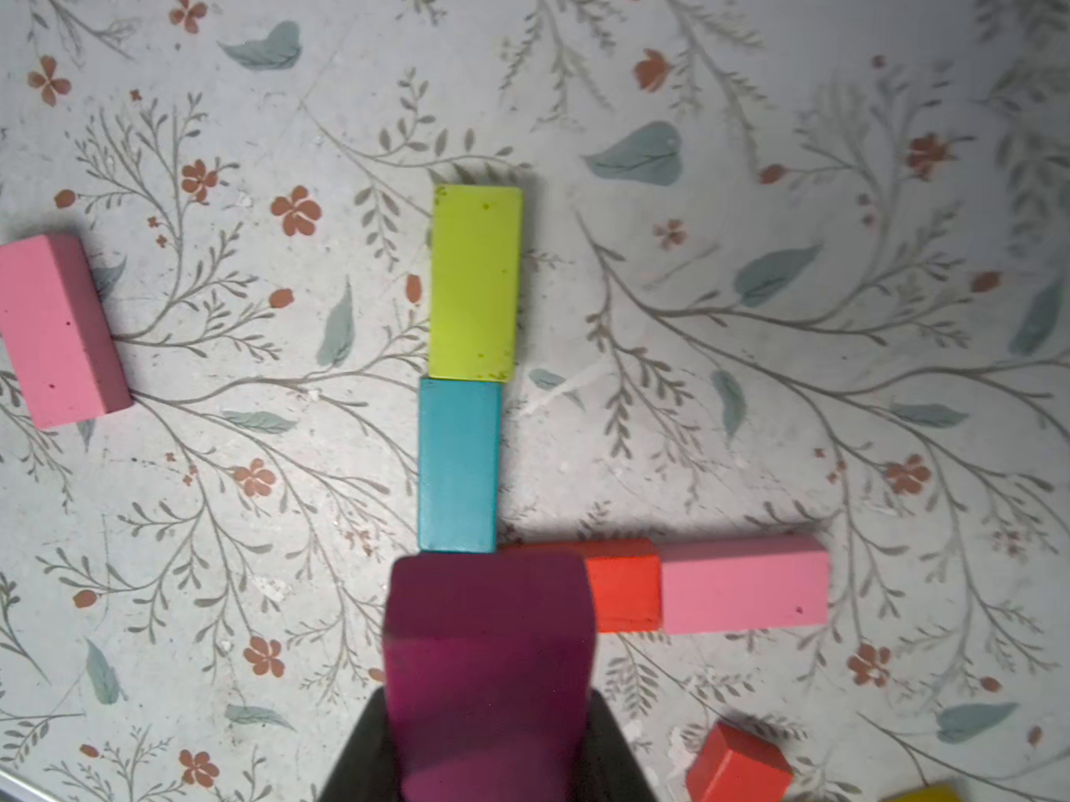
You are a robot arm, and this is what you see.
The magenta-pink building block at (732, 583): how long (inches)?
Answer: 2.4 in
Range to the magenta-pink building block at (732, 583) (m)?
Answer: 0.195 m
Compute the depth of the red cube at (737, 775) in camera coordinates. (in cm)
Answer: 21.1 cm
